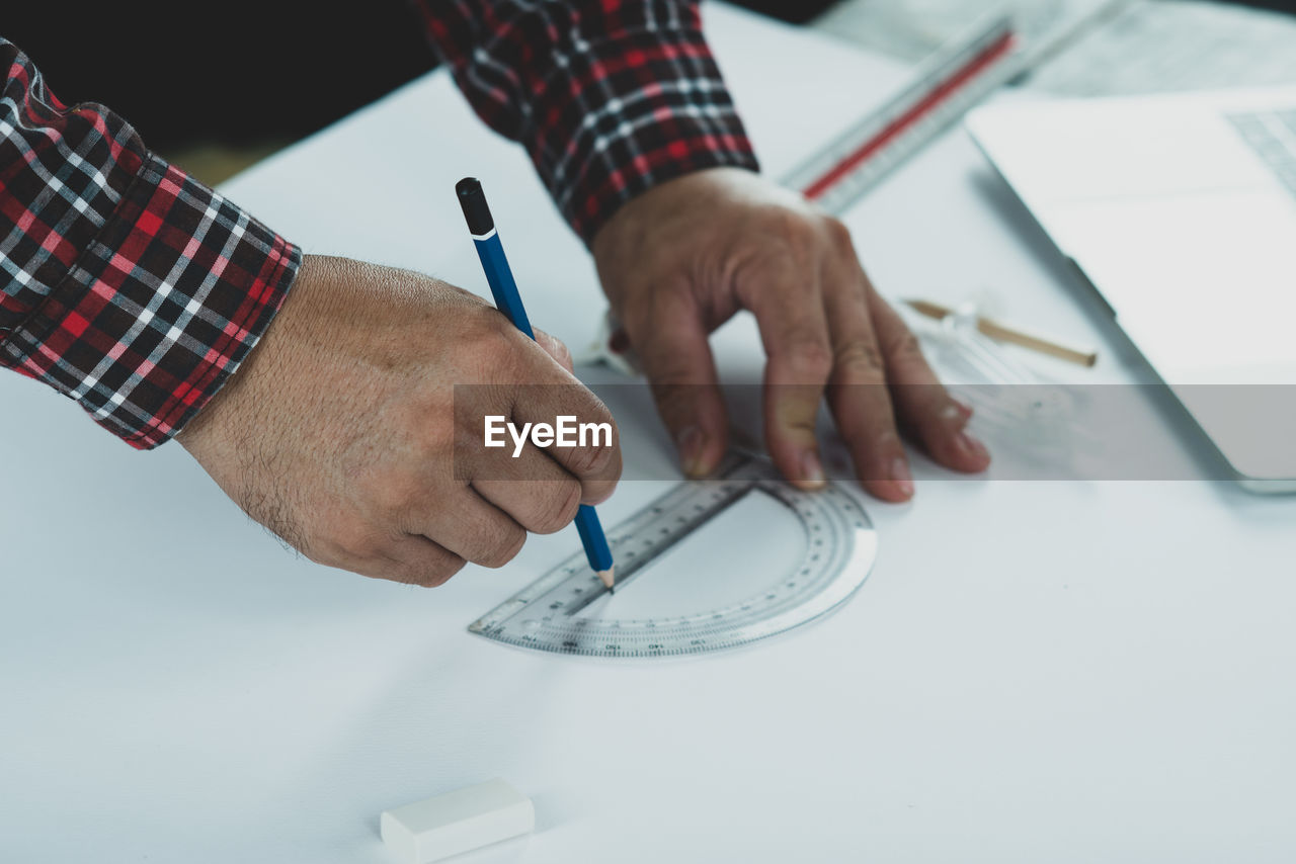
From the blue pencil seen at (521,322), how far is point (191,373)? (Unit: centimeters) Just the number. 9.8
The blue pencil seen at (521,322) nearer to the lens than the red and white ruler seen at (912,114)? yes
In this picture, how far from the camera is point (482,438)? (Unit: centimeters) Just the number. 52.2
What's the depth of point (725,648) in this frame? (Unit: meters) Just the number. 0.545
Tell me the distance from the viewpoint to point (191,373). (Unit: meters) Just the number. 0.521
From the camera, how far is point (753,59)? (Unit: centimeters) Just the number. 88.1
